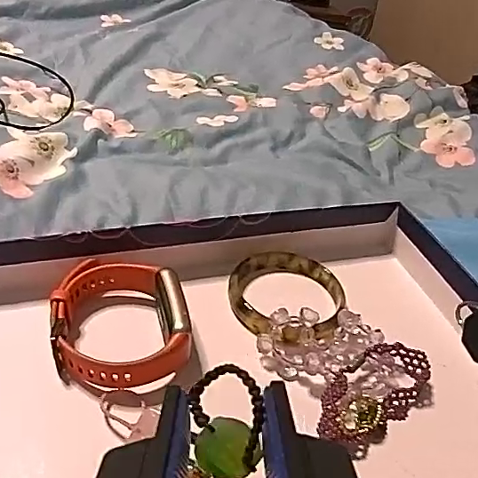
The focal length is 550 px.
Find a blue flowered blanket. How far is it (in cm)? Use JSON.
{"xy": [217, 100], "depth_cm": 76.4}
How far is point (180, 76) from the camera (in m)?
0.853
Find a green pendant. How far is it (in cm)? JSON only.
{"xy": [221, 445], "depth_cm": 11.9}
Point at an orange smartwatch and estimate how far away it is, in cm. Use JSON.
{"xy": [93, 276], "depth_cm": 25.9}
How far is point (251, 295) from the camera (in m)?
0.286
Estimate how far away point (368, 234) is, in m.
0.324
